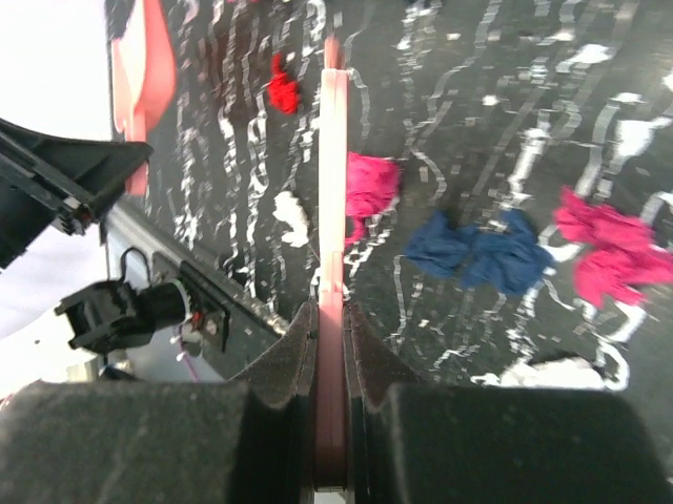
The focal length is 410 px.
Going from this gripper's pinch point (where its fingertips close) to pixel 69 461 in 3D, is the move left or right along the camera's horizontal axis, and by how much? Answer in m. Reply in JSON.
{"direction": "left", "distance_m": 0.018}

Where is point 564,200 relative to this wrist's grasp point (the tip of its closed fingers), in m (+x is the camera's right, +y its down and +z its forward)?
(0.132, -0.052, 0.087)

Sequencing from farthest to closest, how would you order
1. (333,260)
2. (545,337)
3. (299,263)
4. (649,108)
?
1. (299,263)
2. (545,337)
3. (649,108)
4. (333,260)

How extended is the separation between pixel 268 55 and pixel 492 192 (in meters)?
0.245

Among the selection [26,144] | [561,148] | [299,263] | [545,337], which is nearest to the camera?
[561,148]

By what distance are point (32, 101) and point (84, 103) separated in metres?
0.069

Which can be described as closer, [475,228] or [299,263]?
[475,228]

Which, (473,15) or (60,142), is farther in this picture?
(60,142)

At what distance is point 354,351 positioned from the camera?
0.314ft

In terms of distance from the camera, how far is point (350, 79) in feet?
1.052

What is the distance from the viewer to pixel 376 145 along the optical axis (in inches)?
12.50

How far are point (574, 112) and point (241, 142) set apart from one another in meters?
0.314

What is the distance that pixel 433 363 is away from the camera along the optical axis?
0.324 m

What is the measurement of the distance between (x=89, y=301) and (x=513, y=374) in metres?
0.460

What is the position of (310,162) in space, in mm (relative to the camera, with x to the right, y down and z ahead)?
(-24, -84, 370)

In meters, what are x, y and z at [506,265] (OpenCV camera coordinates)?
(0.104, 0.005, 0.252)

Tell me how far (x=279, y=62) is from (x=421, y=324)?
0.858 feet

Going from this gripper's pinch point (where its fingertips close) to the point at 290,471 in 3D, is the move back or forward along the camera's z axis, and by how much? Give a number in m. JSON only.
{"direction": "back", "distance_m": 0.106}

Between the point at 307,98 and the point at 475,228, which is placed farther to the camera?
the point at 307,98

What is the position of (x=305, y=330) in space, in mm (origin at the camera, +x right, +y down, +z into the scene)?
(-9, 20, 112)

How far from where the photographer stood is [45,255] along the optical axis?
0.719m

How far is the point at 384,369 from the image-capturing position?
0.086m

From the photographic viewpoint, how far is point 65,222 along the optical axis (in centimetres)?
34.1

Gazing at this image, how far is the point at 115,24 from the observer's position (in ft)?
1.879

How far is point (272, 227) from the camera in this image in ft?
1.398

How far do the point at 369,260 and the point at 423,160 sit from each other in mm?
96

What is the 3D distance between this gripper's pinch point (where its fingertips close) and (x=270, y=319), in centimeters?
33.5
